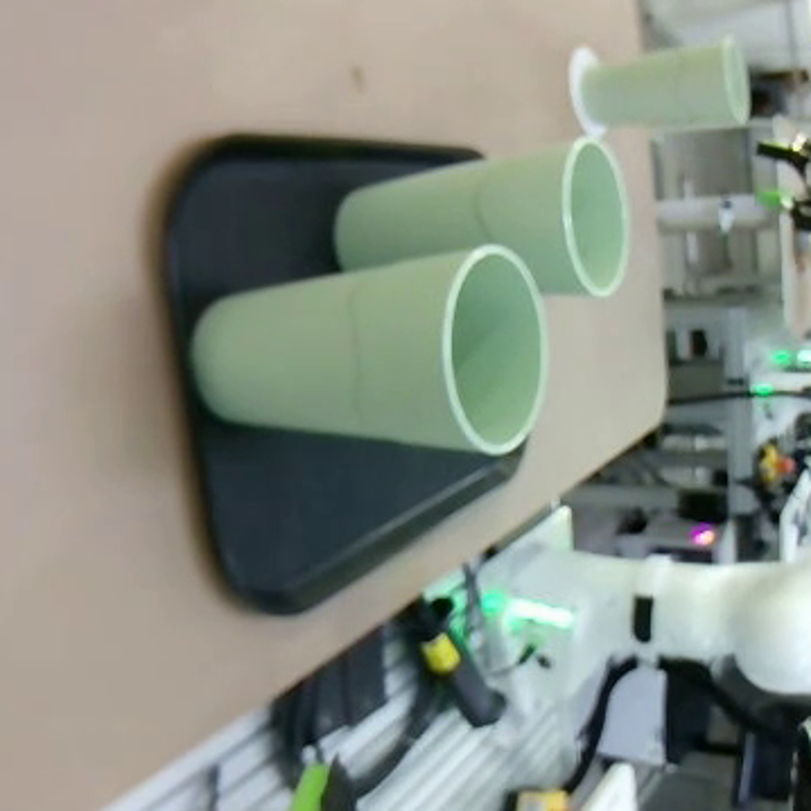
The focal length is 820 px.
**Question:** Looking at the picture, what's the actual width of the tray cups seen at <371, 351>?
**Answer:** 7.1 cm.

